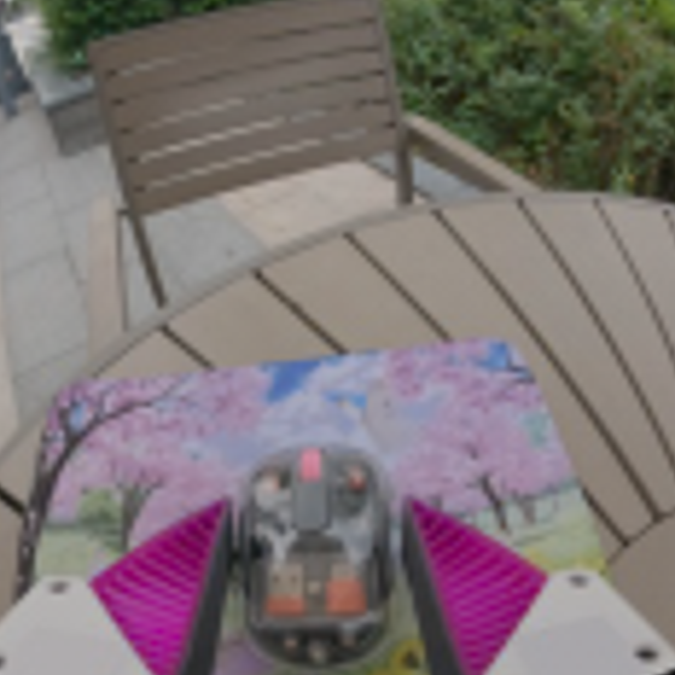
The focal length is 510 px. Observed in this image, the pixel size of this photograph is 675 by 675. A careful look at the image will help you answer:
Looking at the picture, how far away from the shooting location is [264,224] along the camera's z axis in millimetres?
1779

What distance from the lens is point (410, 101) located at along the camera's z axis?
2134 mm

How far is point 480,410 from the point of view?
0.257m

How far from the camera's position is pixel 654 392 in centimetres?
25.6

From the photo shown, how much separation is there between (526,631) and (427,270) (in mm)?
282

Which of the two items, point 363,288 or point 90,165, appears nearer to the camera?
point 363,288

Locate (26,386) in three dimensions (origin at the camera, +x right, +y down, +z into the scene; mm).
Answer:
(-887, 152, 1259)

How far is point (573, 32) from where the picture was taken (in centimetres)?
155.5

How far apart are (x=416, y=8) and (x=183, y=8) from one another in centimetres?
156.4

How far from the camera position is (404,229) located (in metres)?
0.377

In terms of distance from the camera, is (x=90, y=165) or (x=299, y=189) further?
(x=90, y=165)

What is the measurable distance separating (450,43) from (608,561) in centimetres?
228.5

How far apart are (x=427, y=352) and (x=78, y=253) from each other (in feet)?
5.781

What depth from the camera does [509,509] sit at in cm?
21.7

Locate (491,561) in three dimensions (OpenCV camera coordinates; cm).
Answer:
(3.9, 5.7, 11.5)

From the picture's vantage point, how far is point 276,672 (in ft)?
0.552

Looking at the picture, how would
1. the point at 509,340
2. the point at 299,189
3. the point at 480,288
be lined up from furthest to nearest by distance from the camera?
the point at 299,189, the point at 480,288, the point at 509,340

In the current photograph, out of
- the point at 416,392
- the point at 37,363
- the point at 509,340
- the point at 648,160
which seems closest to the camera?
the point at 416,392

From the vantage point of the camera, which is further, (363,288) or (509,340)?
(363,288)

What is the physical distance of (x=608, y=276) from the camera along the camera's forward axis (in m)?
0.328

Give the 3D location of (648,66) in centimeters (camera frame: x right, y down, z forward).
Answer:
(110.4, -92.4, 133.7)

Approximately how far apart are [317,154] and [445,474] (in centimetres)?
71.3

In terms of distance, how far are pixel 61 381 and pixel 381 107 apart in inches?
42.97
